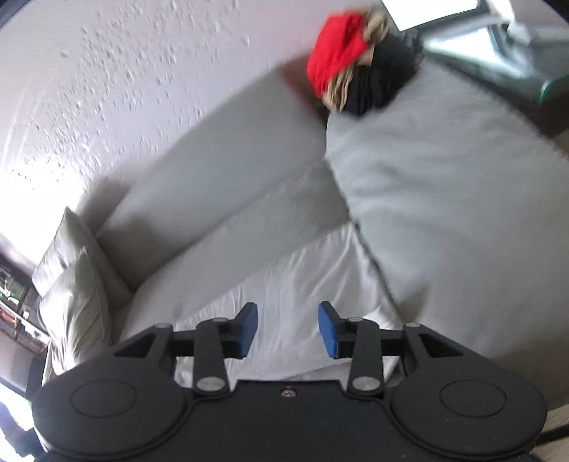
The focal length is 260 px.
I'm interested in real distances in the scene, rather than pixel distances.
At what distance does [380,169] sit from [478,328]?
0.830 feet

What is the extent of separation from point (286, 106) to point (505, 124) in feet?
1.544

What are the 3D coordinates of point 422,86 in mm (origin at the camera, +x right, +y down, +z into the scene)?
(219, -269, 346)

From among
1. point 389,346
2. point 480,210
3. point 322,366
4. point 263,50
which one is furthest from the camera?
point 263,50

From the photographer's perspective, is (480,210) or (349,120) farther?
(349,120)

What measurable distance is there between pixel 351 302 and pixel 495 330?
0.171m

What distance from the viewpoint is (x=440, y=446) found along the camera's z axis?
34 millimetres

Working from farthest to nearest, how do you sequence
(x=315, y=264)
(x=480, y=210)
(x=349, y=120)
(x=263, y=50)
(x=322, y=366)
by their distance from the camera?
(x=263, y=50) → (x=349, y=120) → (x=315, y=264) → (x=322, y=366) → (x=480, y=210)

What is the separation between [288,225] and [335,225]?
0.105 metres

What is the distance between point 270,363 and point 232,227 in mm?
387

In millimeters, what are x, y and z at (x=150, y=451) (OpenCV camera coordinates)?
(-26, 38, 33)

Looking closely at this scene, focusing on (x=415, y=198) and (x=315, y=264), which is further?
(x=315, y=264)

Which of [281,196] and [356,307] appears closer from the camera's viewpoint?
[356,307]

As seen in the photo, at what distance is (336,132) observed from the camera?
1.670 ft

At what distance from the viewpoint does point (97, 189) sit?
2.696 feet

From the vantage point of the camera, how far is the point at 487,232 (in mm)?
188

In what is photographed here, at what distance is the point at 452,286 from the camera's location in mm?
202

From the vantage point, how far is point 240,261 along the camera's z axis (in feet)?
1.694

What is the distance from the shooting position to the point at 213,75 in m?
0.603

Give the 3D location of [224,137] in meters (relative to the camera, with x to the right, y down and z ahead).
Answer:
(-0.165, -0.273, 0.610)

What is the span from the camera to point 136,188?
73.2 cm

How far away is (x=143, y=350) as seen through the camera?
74mm

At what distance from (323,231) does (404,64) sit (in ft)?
1.124
